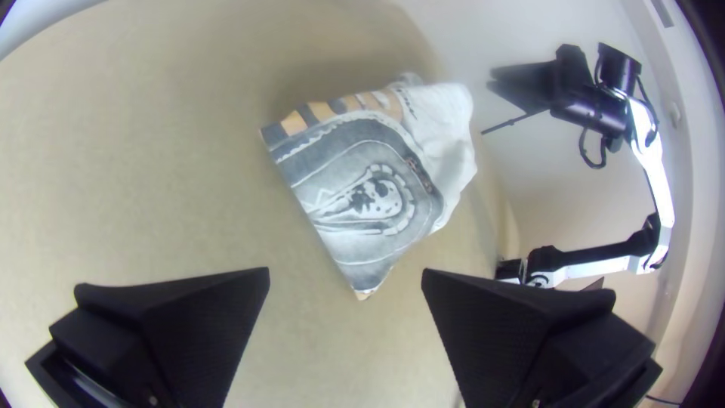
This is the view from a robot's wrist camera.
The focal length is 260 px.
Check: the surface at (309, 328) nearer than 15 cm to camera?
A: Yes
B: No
B
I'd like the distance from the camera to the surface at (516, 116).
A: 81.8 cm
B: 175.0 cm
A
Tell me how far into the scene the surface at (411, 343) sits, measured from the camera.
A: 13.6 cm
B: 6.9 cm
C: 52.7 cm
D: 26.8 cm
D
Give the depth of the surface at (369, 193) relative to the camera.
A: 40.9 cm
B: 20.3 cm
B
